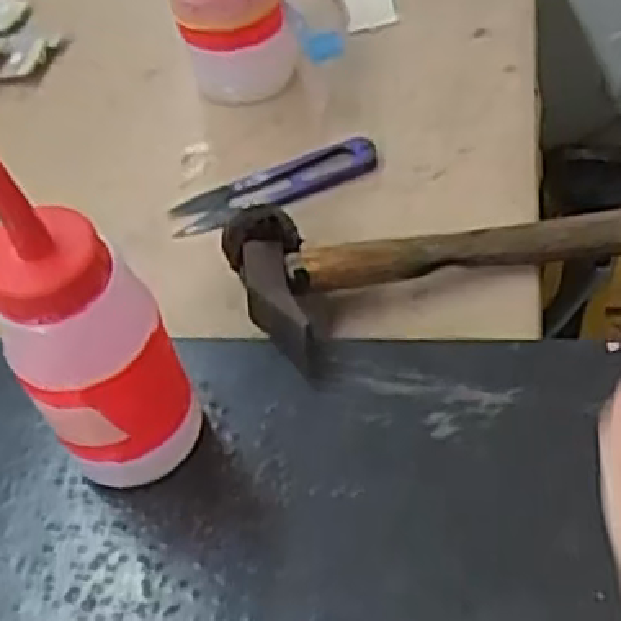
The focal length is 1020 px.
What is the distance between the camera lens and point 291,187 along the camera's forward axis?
1.599 ft

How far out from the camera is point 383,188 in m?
0.482

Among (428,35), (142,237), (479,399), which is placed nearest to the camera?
(479,399)

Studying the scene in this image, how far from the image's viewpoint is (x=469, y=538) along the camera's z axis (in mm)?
345

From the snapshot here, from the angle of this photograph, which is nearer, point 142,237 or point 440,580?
point 440,580

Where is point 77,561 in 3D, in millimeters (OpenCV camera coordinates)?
(-82, 88, 360)

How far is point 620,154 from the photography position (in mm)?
709

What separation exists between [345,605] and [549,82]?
44.5cm

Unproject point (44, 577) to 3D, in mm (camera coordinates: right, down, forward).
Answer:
(-93, 93, 358)

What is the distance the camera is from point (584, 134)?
2.317 feet

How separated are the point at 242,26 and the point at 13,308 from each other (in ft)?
0.794

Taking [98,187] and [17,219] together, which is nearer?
[17,219]

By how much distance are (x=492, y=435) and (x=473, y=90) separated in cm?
21.5

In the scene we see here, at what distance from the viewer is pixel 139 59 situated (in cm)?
55.5

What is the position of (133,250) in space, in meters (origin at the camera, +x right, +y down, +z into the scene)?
(-0.083, -0.028, 0.483)

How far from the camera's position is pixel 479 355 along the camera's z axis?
0.391 m

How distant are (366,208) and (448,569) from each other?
19.9 cm

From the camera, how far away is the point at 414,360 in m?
0.393

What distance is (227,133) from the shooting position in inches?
20.25

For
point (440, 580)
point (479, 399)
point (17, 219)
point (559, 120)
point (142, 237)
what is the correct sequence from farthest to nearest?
point (559, 120) → point (142, 237) → point (479, 399) → point (440, 580) → point (17, 219)

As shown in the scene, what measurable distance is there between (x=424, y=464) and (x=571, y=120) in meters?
0.405

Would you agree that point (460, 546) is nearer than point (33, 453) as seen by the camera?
Yes

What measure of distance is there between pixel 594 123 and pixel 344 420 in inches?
15.92
